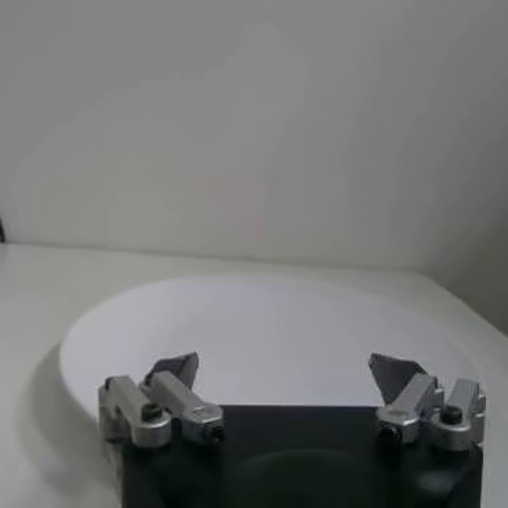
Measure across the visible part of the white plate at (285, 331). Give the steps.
Physical span ≈ 31.6 cm
Opposite edges: (60, 350), (444, 333)
Apparent span = √((444 − 60)² + (350 − 333)²) = 384 px
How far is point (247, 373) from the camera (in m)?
0.35
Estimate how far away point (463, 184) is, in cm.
66.7
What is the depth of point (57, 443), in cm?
25.9
